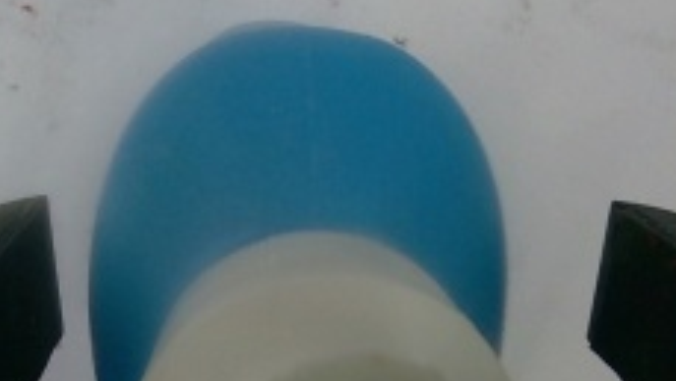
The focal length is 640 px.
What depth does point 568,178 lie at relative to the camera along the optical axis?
0.25 m

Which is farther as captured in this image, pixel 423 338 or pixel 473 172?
pixel 473 172

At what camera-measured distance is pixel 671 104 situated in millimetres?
244

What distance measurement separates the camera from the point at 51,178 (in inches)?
8.63

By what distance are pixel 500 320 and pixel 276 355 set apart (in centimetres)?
22.7

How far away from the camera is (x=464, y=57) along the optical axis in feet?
0.76

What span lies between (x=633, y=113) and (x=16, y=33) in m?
0.22

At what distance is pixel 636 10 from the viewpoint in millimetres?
235

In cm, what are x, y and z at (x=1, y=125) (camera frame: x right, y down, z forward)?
(-11.8, -2.3, 21.3)

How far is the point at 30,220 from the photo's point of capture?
0.280 feet

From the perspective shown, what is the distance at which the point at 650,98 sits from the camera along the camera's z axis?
0.24 meters

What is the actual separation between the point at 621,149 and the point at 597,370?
0.289ft

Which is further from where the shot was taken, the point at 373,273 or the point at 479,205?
the point at 479,205

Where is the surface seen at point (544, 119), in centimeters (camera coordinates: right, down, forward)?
(7.3, -2.5, 23.9)

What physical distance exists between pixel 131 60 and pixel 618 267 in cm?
17.1

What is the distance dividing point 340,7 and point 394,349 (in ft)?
0.64

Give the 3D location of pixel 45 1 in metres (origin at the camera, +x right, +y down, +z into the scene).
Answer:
(-0.099, -0.064, 0.206)

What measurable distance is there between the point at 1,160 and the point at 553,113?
198 mm

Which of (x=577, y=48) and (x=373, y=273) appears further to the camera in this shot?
(x=577, y=48)

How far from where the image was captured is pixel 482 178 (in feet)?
0.78

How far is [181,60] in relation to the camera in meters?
0.22
